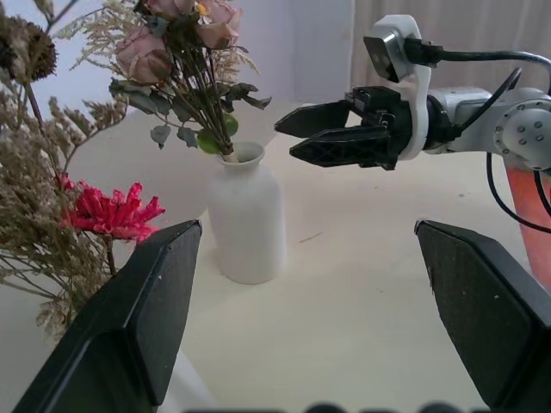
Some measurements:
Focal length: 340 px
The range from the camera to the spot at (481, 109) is 11 inches.
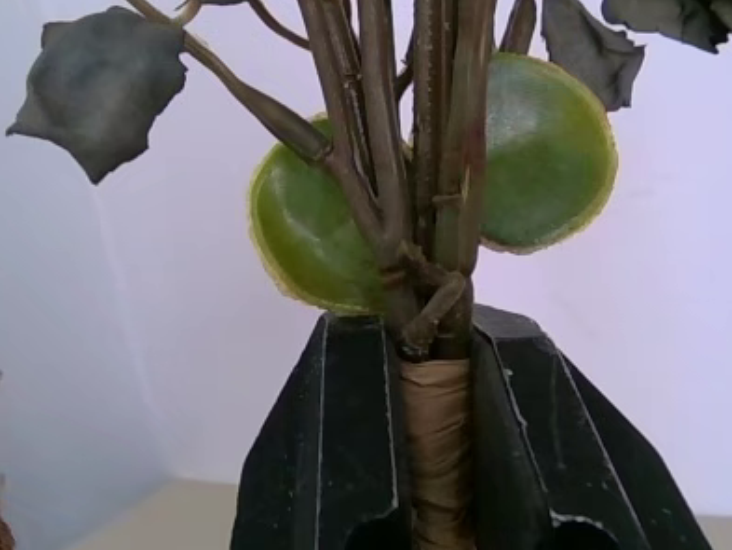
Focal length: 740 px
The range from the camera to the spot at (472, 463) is 3 inches.
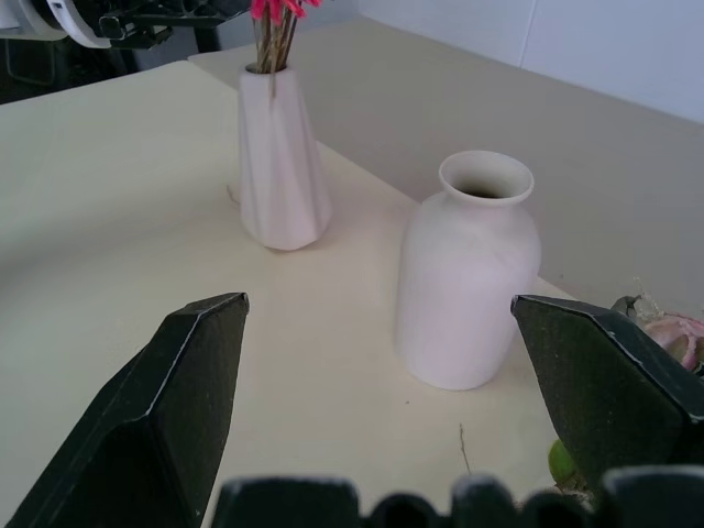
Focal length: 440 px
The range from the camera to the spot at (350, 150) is 20 inches.
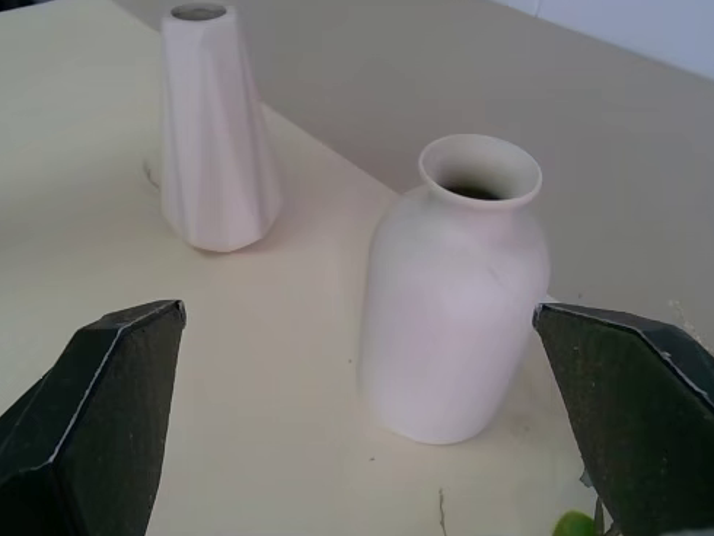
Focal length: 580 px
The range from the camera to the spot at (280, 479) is 11 inches.
